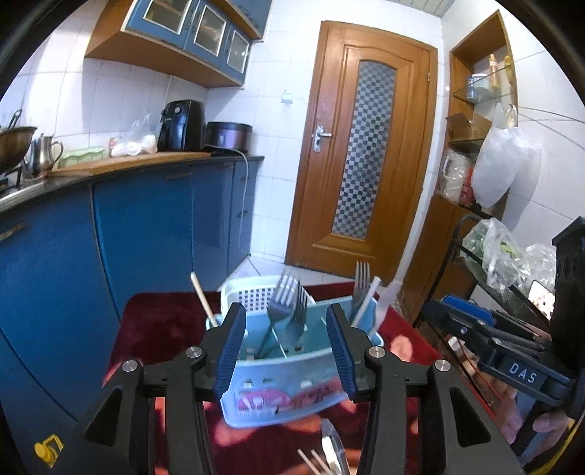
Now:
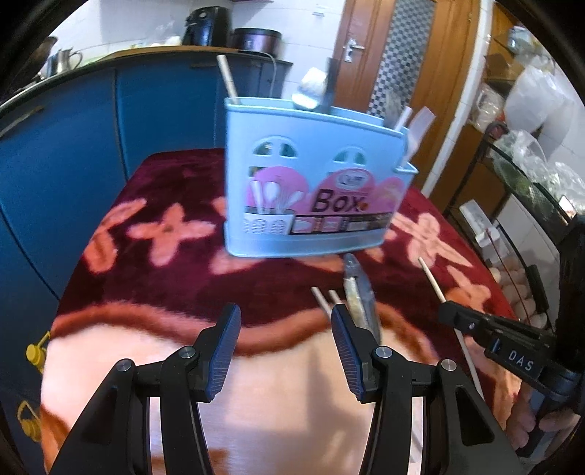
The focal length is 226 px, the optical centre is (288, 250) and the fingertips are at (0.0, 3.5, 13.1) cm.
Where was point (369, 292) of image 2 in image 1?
[341, 449]
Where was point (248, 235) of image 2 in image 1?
[241, 406]
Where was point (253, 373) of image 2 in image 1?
out of view
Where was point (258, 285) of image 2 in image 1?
[255, 453]
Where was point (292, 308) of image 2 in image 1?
[283, 467]
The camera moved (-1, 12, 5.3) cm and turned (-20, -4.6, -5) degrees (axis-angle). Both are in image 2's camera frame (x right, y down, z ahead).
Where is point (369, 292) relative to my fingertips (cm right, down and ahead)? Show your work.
Match in image 1: (341, 449)
Lens distortion: too large to triangulate
Depth by eye ~ 18.3 cm
Right of the camera ~ 7.0 cm
Down from the camera ~ 3.7 cm
From the fingertips = (right, down, depth) - fingertips = (7.0, 3.7, 18.3) - (0.0, 3.5, 13.1) = (7.0, 0.2, 5.2) cm
If I closed now, would that point be between the fingertips? no
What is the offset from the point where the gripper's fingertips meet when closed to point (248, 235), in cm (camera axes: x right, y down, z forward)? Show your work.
Match in image 1: (241, 406)
Lens distortion: too large to triangulate
Depth by eye ~ 20.5 cm
Right of the camera = (x - centre x) * depth / focal length = (248 - 288) * 20.5 / 226 = -3.6 cm
Down from the camera = (y - centre y) * depth / focal length = (235 - 250) * 20.5 / 226 = -1.4 cm
From the fingertips = (right, down, depth) - fingertips = (-3.6, -1.4, 20.5) - (0.0, 3.5, 13.1) = (-3.6, -4.9, 7.4) cm
If I closed now, would that point be between the fingertips? no
